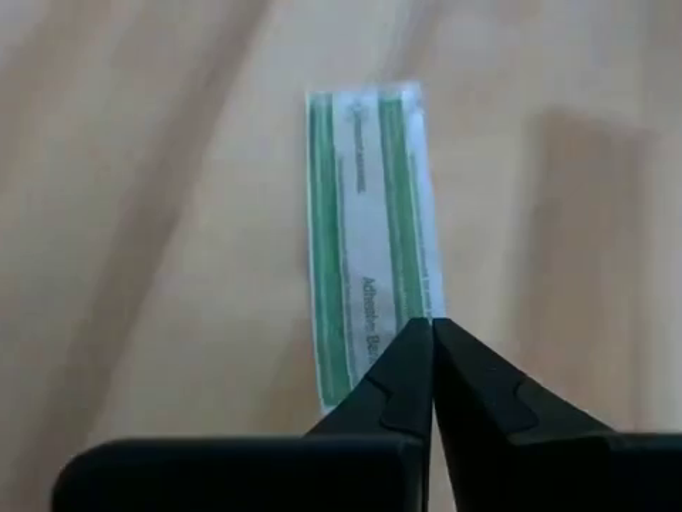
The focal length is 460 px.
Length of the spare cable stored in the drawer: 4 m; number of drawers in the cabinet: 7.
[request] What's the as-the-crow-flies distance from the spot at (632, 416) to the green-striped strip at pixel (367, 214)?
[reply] My estimate is 3.4 inches.
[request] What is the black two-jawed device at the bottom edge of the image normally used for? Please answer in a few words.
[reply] Gripping and picking up objects
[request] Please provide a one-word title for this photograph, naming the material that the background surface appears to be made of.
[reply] Wood
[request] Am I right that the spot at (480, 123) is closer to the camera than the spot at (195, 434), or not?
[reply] No
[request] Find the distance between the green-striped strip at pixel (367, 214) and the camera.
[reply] Roughly 5.0 inches.
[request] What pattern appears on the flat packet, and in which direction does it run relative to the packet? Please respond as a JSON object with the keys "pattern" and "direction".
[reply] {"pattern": "stripes", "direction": "lengthwise"}
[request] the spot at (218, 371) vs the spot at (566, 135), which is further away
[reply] I'd go with the spot at (566, 135).
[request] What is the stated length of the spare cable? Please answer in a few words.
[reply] 4 m
